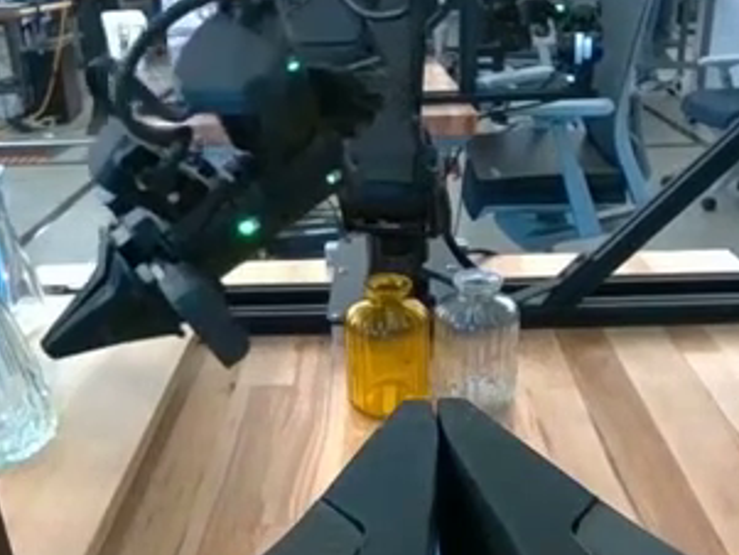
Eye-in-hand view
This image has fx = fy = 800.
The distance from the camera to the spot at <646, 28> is 182 centimeters.
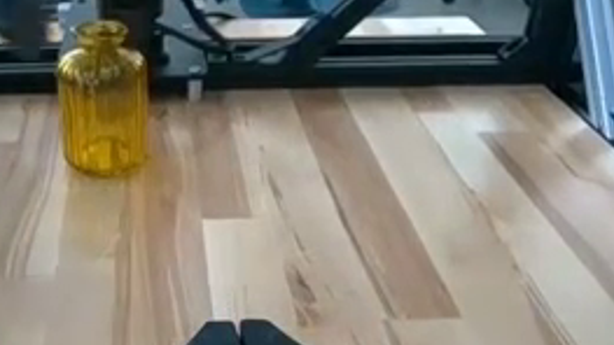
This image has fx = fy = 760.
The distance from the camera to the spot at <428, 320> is 41 centimeters.
